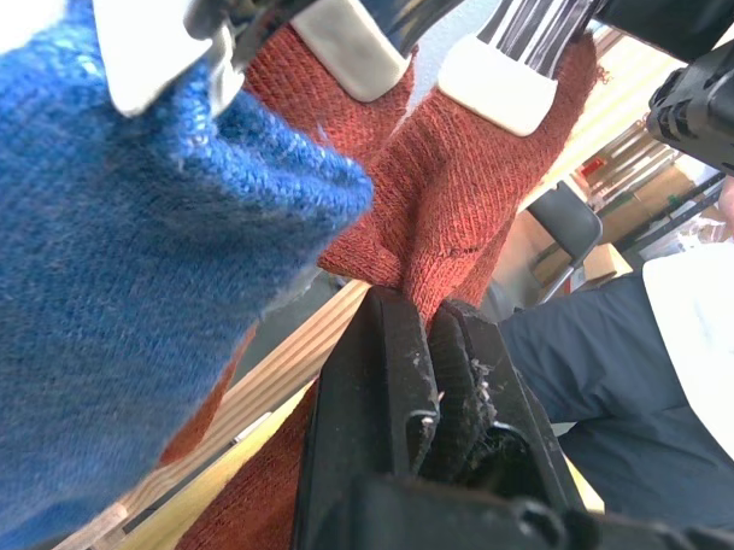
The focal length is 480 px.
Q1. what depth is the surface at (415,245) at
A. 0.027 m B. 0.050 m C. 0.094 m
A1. C. 0.094 m

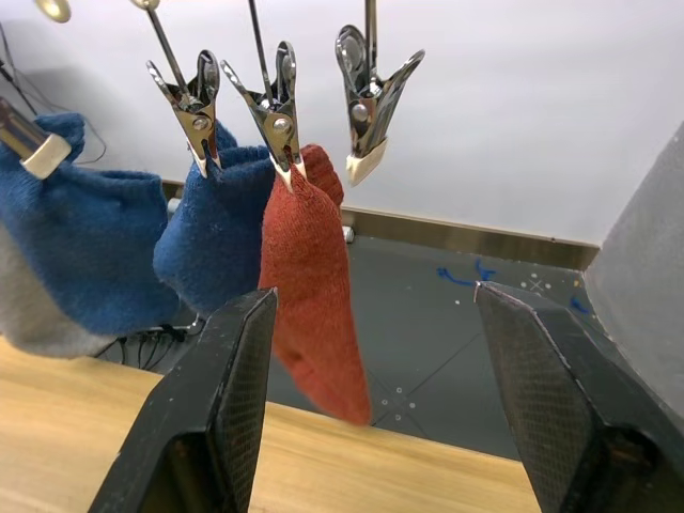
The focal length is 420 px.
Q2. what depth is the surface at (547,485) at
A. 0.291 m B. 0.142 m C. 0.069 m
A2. C. 0.069 m

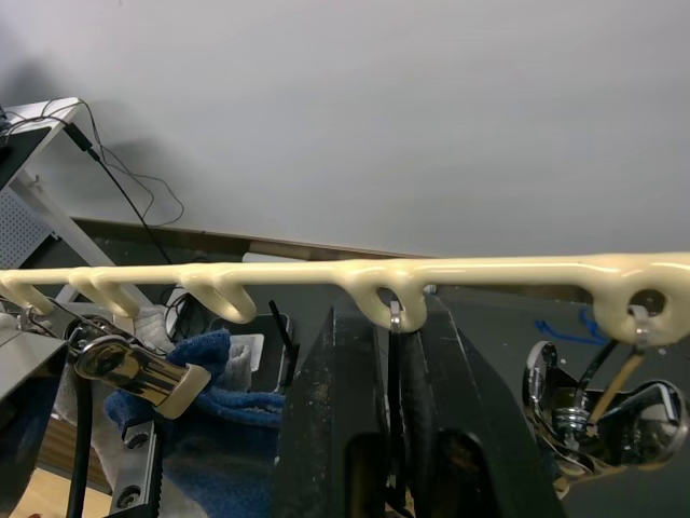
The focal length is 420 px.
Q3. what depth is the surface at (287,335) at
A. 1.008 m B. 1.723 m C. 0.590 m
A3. A. 1.008 m

